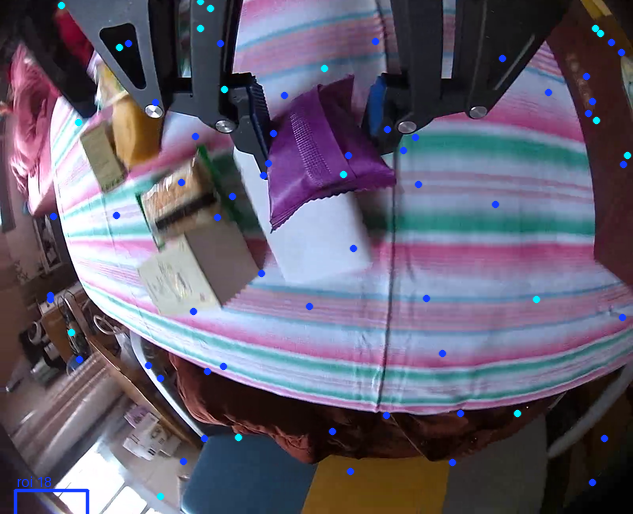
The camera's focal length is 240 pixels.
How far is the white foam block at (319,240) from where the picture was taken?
13.9 centimeters.

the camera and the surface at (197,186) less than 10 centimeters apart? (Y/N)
N.

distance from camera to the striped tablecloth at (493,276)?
12.8 centimeters.

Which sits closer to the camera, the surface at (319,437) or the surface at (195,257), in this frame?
The surface at (195,257).

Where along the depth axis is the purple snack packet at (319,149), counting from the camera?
8.6 centimeters.

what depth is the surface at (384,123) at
7.7 centimeters.

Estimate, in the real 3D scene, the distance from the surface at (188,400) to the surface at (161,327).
12.7 centimeters.

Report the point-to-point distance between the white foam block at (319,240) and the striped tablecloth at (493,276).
11.8 centimeters.

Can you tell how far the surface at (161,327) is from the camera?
28.5 centimeters.

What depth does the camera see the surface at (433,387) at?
17.5 centimeters.

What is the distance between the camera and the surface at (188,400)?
27.6 centimeters.

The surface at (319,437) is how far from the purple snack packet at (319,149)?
53.6 centimeters.

